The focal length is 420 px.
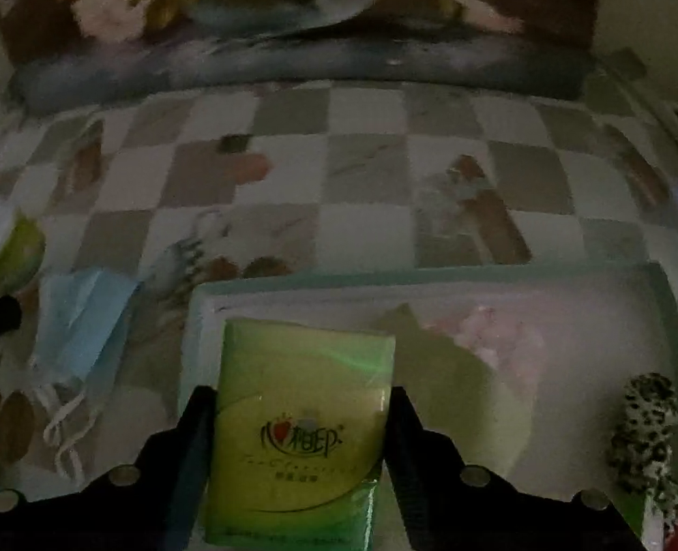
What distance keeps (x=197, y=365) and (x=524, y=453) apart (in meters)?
0.182

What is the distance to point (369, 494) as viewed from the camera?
0.098 meters

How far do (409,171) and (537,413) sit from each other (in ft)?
0.580

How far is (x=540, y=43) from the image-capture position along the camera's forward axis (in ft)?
0.961

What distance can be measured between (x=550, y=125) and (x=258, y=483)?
34.2 centimetres

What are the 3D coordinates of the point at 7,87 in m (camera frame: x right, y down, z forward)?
(-0.407, -0.244, 0.363)

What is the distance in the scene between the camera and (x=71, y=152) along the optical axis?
1.060 feet

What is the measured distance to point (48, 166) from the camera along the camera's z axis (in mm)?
319

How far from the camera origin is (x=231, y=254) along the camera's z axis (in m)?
0.259

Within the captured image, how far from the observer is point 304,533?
0.093 metres

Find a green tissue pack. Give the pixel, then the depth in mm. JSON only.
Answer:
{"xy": [301, 427], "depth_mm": 99}

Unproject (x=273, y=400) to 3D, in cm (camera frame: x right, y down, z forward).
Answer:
(-1.6, 3.1, 10.1)

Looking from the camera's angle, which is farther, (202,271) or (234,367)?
(202,271)

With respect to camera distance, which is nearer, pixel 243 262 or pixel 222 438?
pixel 222 438

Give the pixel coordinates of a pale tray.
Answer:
[669, 324]

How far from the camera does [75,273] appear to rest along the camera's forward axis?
239 mm

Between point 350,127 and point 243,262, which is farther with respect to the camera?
point 350,127

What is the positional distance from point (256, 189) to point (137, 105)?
7.18 inches

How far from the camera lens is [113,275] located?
237 millimetres
